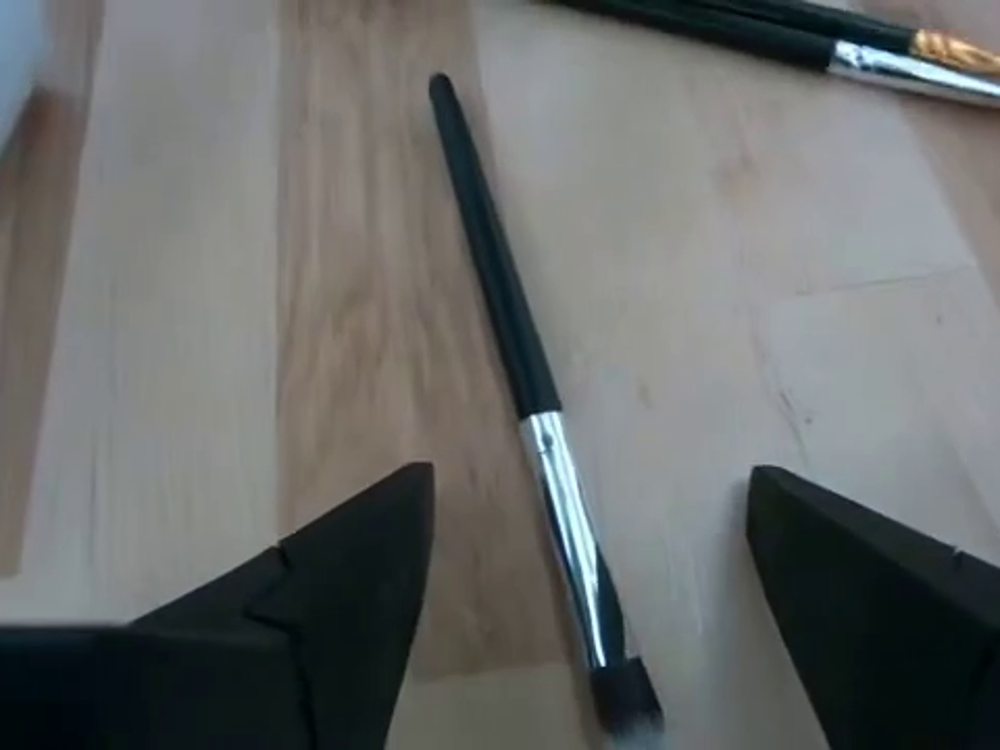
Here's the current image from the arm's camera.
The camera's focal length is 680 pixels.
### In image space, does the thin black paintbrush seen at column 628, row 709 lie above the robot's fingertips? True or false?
False.

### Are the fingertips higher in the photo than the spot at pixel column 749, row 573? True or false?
True.

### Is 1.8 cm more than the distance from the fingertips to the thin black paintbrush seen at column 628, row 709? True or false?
False.

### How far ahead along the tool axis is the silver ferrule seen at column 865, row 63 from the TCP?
Approx. 0.070 m.

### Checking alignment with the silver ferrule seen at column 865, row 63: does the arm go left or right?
From what I can see, right.

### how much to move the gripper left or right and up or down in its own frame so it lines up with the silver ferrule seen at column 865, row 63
The gripper should go 0.065 m to the right and 0.069 m up.

